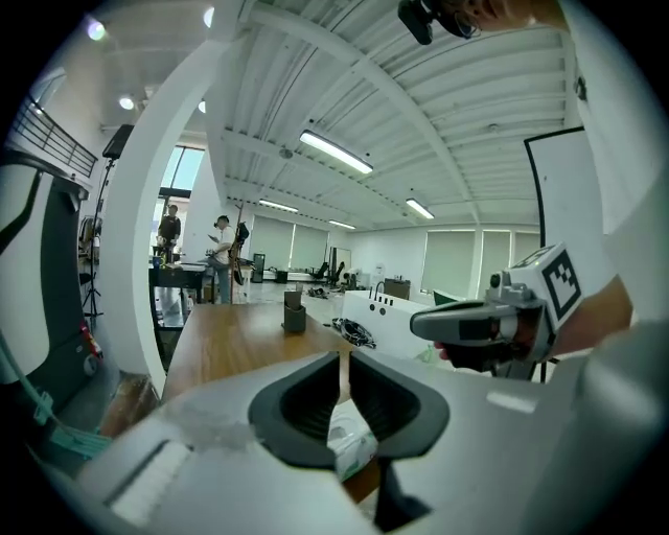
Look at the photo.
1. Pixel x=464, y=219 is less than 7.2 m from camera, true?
yep
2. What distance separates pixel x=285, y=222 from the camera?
4.94 m or so.
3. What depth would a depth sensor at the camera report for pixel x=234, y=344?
Roughly 0.45 m.
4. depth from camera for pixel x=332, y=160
2.47 m or so.
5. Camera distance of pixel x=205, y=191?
The depth is 3.97 m.
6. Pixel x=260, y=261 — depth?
Somewhere near 4.84 m.
